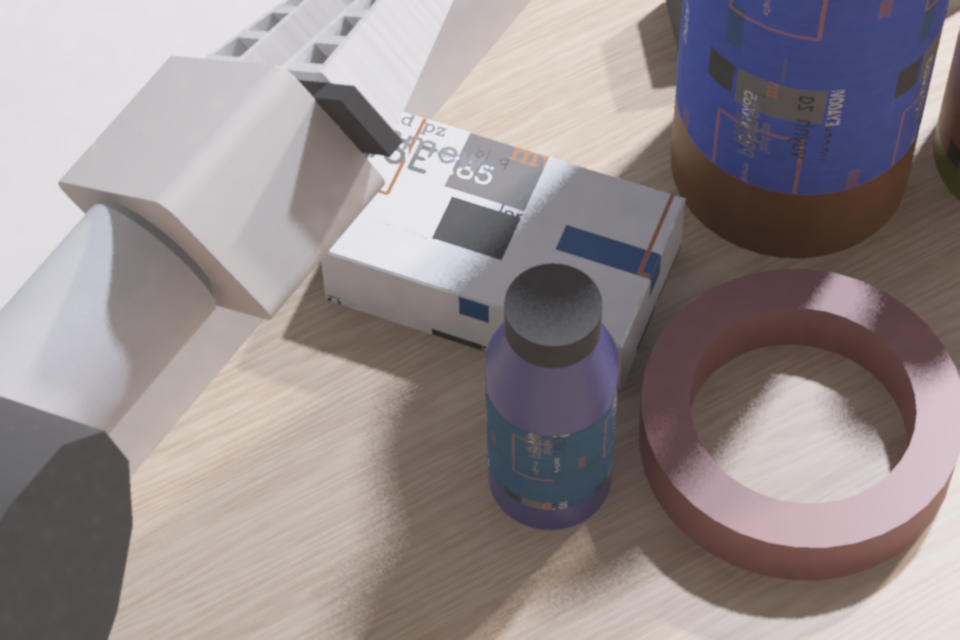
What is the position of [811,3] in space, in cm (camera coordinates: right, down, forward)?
(10.3, -9.9, 76.7)

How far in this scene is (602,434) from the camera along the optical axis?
2.589 ft

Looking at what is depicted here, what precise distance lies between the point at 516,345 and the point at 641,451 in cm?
10.7

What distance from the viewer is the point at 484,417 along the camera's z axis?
0.853 metres

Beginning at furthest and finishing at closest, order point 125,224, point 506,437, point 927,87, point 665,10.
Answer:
point 665,10 → point 927,87 → point 506,437 → point 125,224

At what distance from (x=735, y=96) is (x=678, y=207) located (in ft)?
0.177

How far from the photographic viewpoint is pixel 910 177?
2.969 ft

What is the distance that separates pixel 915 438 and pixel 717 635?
93 mm

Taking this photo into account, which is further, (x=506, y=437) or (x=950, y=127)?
(x=950, y=127)

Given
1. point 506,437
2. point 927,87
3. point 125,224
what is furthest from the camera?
point 927,87

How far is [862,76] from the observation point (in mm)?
799

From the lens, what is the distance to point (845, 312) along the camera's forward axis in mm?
846

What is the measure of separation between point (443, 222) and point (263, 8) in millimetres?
144

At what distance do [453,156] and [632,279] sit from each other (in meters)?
0.081

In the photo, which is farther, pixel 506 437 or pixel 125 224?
pixel 506 437

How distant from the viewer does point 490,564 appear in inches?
32.40

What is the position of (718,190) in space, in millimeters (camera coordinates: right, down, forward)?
(84, -46, 871)

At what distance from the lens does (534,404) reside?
2.506 ft

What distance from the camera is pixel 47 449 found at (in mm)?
389

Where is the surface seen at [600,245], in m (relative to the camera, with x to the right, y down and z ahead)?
(0.042, -0.026, 0.852)

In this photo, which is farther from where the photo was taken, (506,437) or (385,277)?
(385,277)

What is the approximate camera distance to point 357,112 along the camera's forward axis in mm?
604

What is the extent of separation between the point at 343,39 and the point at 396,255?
23.4 centimetres
